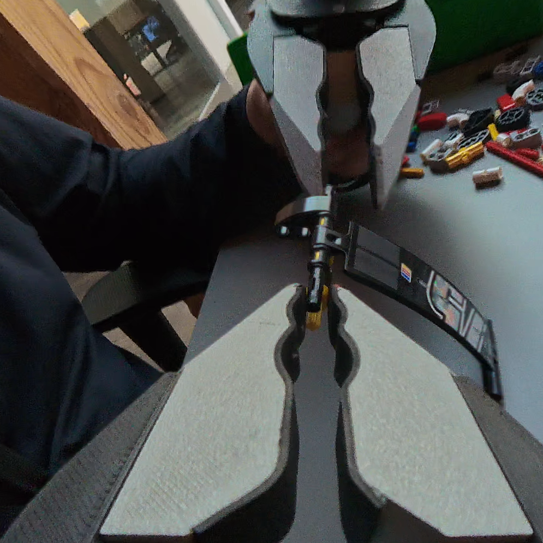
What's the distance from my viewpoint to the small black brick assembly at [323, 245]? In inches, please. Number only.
5.8
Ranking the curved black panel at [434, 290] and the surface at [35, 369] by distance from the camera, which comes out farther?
surface at [35, 369]
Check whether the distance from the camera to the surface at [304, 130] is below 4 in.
No
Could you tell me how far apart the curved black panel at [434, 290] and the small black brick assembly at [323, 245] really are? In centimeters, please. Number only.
4.9
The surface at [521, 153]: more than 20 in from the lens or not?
No
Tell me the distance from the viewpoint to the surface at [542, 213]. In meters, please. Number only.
0.229
